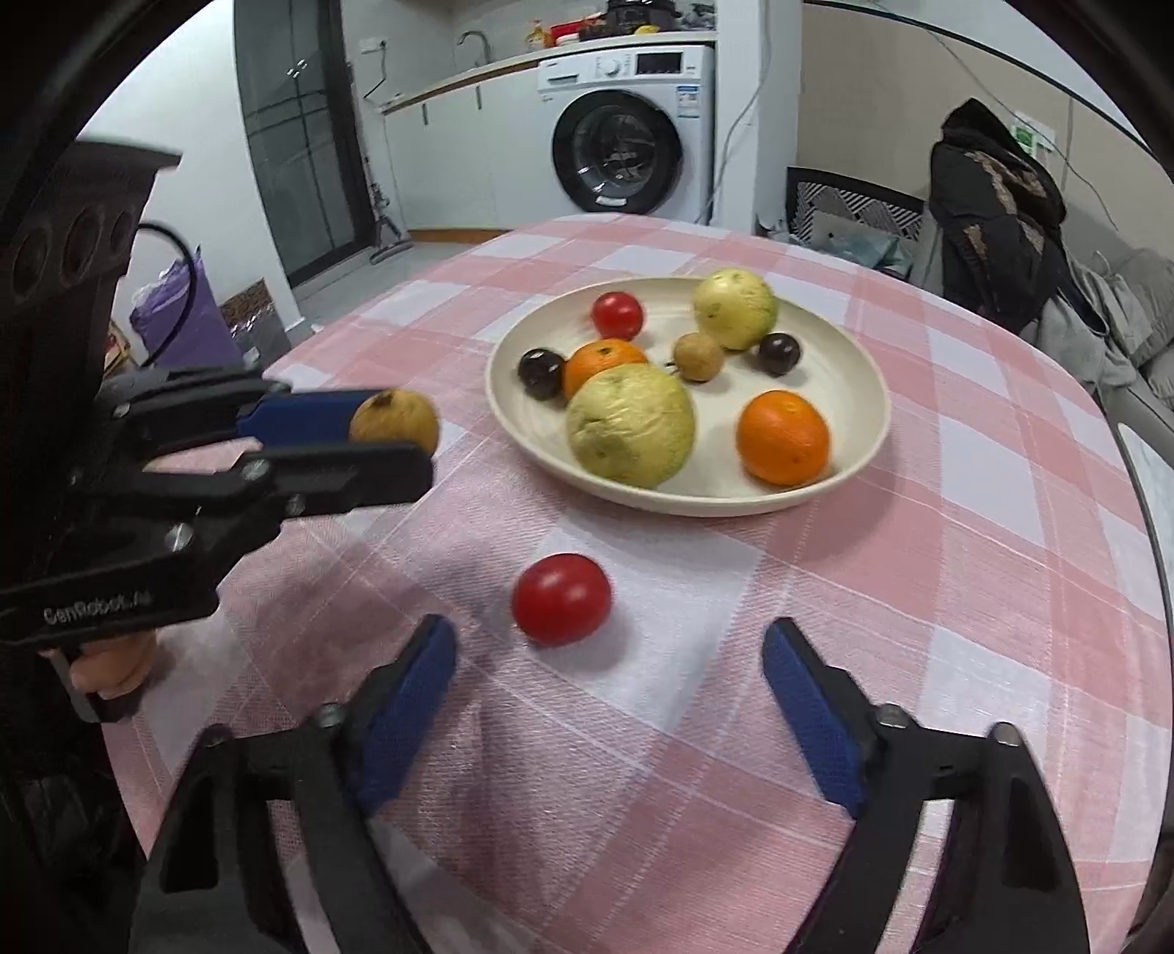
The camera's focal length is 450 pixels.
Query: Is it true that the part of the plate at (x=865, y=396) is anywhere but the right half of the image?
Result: no
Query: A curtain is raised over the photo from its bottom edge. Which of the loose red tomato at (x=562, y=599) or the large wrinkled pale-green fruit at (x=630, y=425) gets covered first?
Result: the loose red tomato
